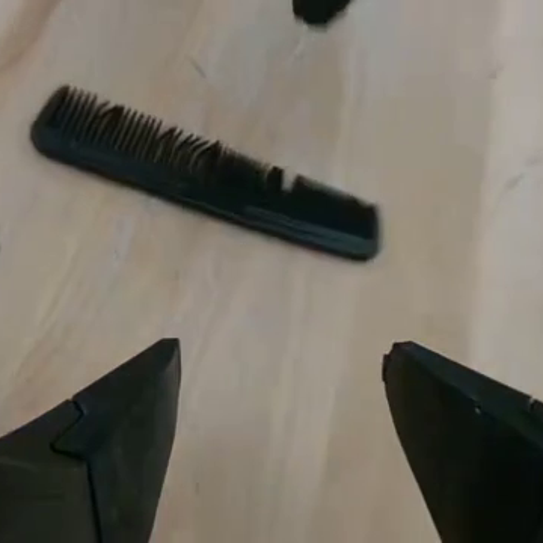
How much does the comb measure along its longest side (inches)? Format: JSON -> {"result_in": 5.2}
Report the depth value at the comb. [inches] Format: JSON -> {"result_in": 7.0}
